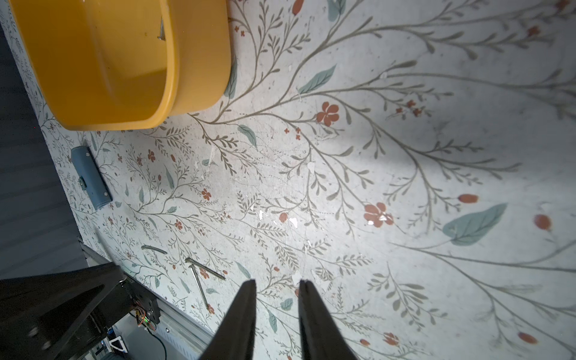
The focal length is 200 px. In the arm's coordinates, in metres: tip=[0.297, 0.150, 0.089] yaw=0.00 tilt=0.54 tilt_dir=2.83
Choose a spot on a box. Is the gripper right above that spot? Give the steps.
Box: pixel (109, 77)
Where the gripper would land: (331, 214)
Gap right in the image ≈ -0.298 m
Gap up in the image ≈ 0.112 m
Image right, in the arm's axes = (cos(yaw), sin(yaw)) = (cos(0.00), sin(0.00)) = (1.000, 0.000)
Image up, in the arm's axes = (-sin(yaw), cos(yaw)) = (0.000, 1.000)
Move = gap right × image right + gap up × image up = -0.298 × (1.000, 0.000) + 0.112 × (0.000, 1.000) = (-0.298, 0.112) m
New position = tip + move = (0.297, 0.150) + (-0.298, 0.112) = (-0.001, 0.262) m
Length of the move = √((-0.298)² + 0.112²) = 0.318 m
Lined up (within 0.02 m)? 0.318 ≥ 0.02, so no
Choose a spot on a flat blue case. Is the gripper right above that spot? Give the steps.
Flat blue case: pixel (91, 177)
Where the gripper would land: (331, 214)
Gap right in the image ≈ -0.435 m
Gap up in the image ≈ -0.037 m (as if seen from straight overhead; perspective puts the point's pixel above the landing spot)
Image right, in the arm's axes = (cos(yaw), sin(yaw)) = (cos(0.00), sin(0.00)) = (1.000, 0.000)
Image up, in the arm's axes = (-sin(yaw), cos(yaw)) = (0.000, 1.000)
Move = gap right × image right + gap up × image up = -0.435 × (1.000, 0.000) + (-0.037) × (0.000, 1.000) = (-0.435, -0.037) m
New position = tip + move = (0.297, 0.150) + (-0.435, -0.037) = (-0.138, 0.113) m
Length of the move = √((-0.435)² + (-0.037)²) = 0.437 m
Lined up (within 0.02 m)? 0.437 ≥ 0.02, so no
